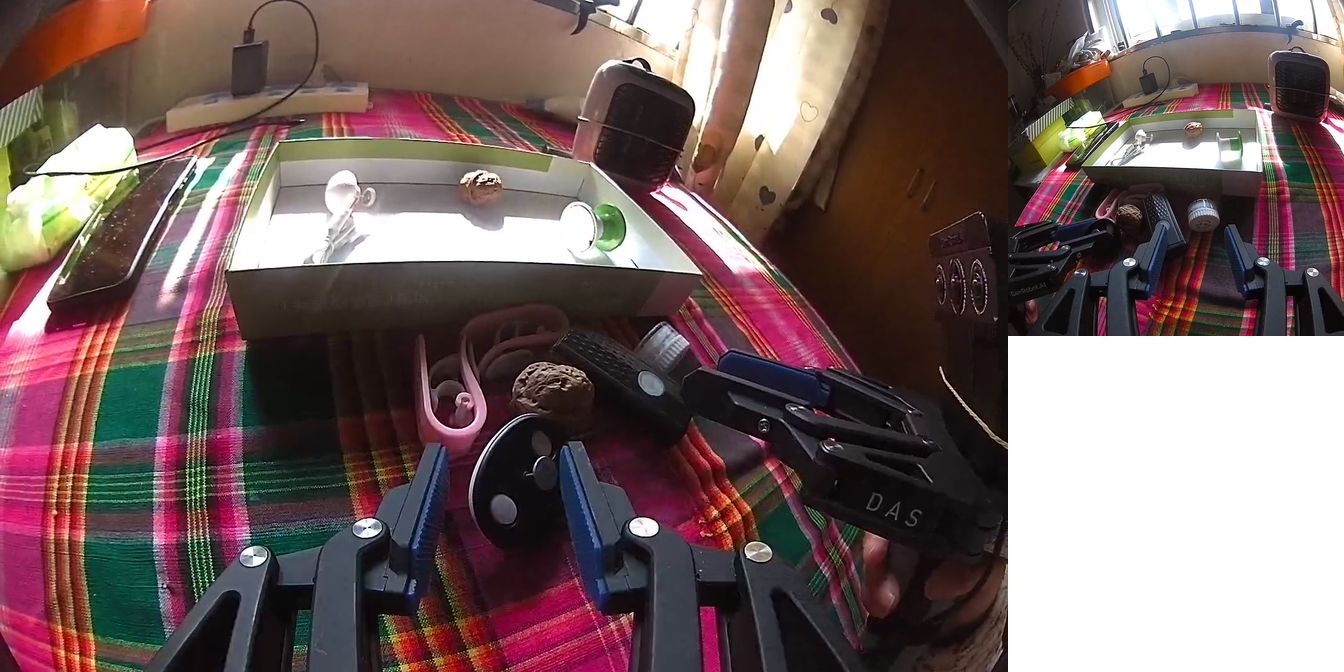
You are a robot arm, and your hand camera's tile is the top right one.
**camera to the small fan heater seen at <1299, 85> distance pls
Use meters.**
0.213 meters

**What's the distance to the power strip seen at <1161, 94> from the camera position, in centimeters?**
45.9 centimeters

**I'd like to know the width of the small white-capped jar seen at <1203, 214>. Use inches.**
1.0 inches

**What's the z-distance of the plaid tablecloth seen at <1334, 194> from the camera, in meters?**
0.148 meters

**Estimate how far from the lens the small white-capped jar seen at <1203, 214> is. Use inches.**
5.4 inches

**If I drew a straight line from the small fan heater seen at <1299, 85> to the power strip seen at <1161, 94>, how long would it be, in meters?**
0.387 meters

